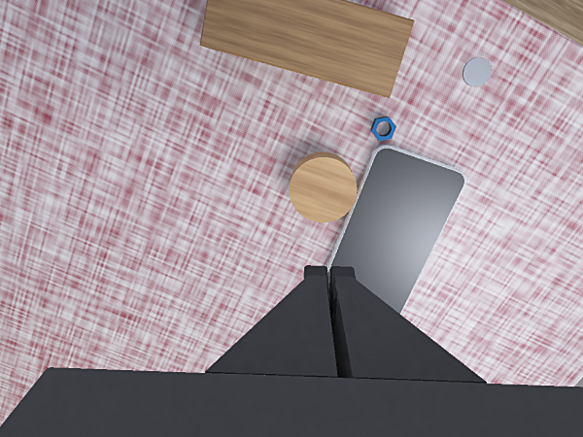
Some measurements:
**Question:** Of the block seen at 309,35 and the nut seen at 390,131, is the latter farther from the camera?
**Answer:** Yes.

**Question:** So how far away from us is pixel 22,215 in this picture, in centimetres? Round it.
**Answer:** I'd estimate 34cm.

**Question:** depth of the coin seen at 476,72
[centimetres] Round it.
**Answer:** Somewhere near 28cm.

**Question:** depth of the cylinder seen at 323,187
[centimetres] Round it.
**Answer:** It's roughly 30cm from the lens.

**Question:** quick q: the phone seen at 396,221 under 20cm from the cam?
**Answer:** No.

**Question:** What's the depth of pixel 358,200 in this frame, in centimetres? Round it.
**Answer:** I'd say 31cm.

